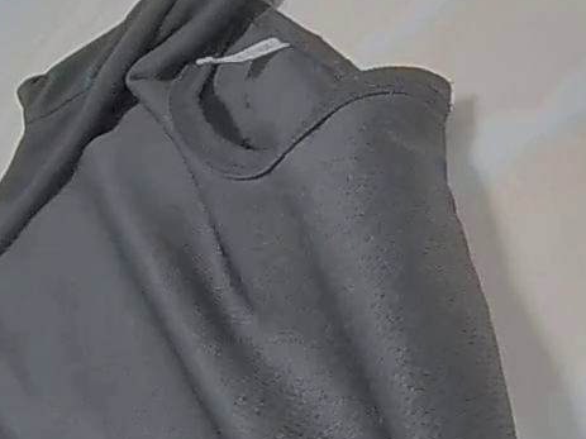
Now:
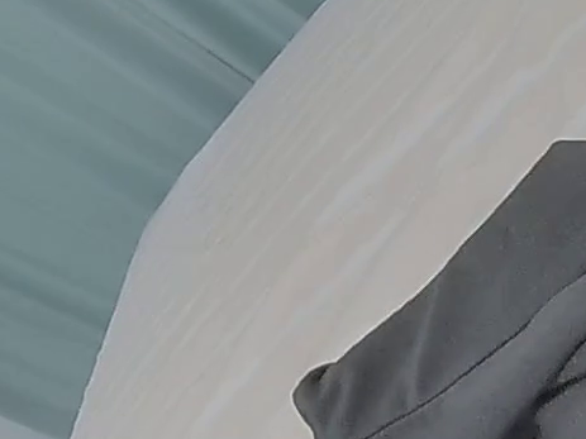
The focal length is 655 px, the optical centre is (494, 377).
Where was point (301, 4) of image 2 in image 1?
out of view
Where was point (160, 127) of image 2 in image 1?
out of view
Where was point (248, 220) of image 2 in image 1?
[42, 12]
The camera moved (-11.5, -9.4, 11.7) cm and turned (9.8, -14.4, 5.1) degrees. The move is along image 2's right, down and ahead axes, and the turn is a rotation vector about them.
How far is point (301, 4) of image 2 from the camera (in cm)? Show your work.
In image 1: out of view, so can't triangulate
Depth by eye ≈ 130.0 cm
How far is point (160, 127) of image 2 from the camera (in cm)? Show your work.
In image 1: out of view, so can't triangulate
Depth by eye ≈ 147.0 cm
